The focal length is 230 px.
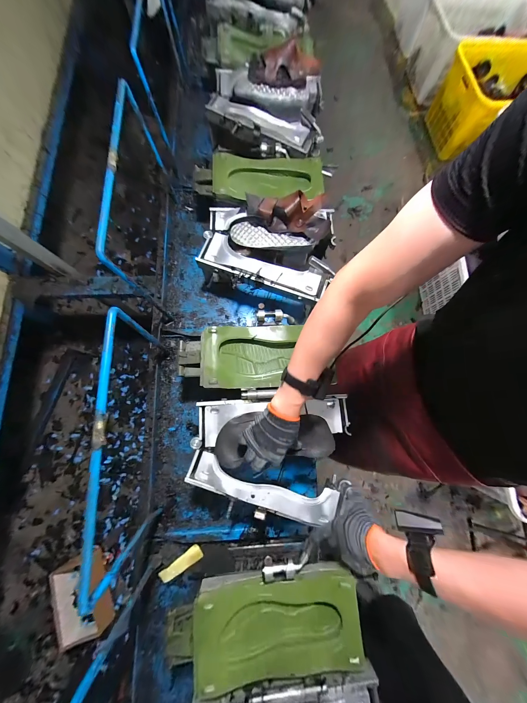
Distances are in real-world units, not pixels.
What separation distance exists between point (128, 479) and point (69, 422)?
2.039 ft

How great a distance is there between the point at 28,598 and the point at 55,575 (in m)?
0.198

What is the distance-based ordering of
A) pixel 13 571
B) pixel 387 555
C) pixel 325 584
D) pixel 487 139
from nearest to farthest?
pixel 487 139 < pixel 387 555 < pixel 325 584 < pixel 13 571

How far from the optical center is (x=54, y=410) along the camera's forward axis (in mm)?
1552

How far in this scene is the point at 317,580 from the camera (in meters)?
0.550

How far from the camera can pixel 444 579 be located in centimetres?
33.6

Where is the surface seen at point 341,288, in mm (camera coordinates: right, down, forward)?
(115, -93, 338)

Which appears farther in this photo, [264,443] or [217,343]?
[217,343]

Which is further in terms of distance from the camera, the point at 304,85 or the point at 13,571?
the point at 13,571

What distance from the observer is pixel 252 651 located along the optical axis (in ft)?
1.654

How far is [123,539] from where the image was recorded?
4.225 ft

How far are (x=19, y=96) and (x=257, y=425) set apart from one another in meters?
1.818

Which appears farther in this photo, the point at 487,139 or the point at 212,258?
the point at 212,258

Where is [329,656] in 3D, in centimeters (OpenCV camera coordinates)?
(14.8, 68.3, 51.3)

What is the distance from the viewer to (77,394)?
1.522m

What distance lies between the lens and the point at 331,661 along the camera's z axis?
20.08 inches

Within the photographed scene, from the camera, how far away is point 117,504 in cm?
134.8

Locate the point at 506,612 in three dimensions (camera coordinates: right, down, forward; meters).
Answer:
(0.304, 0.326, 0.286)

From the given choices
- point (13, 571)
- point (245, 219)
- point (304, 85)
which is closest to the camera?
point (245, 219)

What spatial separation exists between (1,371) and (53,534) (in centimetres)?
105.6

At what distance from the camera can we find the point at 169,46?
0.888 meters

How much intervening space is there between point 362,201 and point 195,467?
7.822 feet

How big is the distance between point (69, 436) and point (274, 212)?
1722 mm
